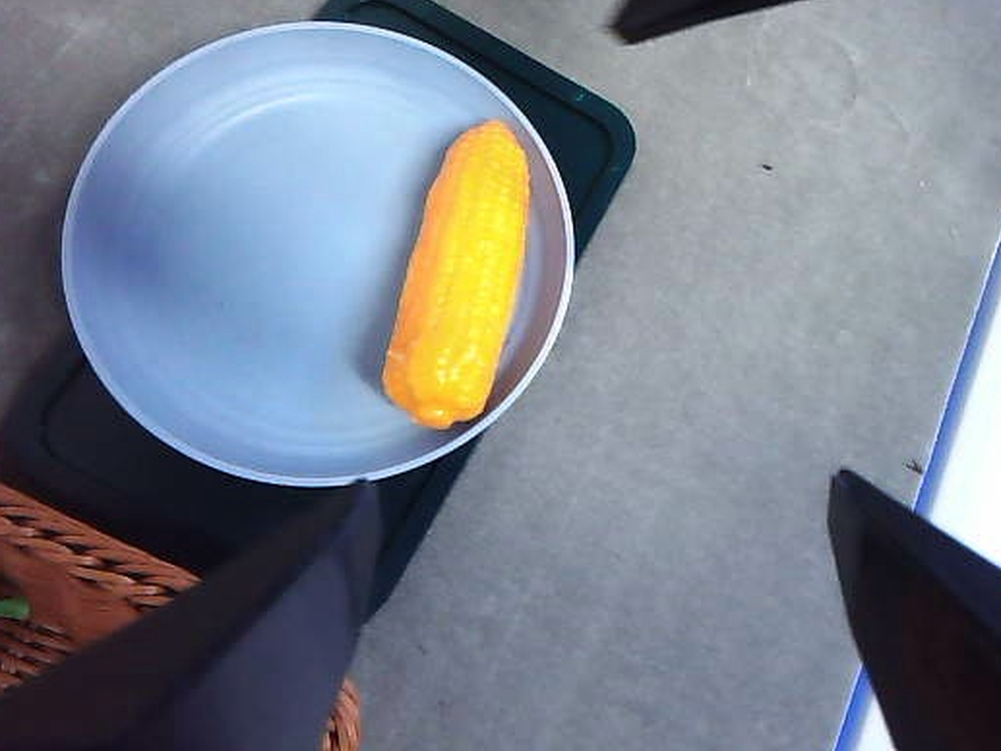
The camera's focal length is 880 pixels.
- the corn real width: 5 centimeters
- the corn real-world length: 14 centimeters
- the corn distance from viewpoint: 36 centimeters
